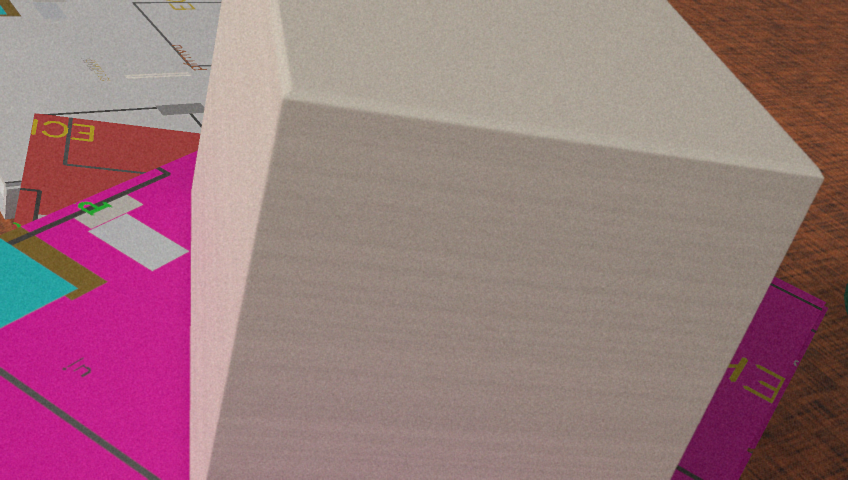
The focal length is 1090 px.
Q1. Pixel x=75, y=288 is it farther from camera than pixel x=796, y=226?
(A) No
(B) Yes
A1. (B) Yes

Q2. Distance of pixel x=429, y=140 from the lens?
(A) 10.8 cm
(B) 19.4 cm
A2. (A) 10.8 cm

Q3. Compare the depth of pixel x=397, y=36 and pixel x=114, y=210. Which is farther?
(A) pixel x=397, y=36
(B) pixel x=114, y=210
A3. (B) pixel x=114, y=210

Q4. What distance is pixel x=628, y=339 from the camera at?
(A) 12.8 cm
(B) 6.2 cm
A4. (A) 12.8 cm

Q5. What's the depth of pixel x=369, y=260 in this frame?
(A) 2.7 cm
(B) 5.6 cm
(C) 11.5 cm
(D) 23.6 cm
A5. (C) 11.5 cm

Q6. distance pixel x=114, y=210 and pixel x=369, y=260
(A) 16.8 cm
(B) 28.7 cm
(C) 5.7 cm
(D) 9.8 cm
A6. (D) 9.8 cm

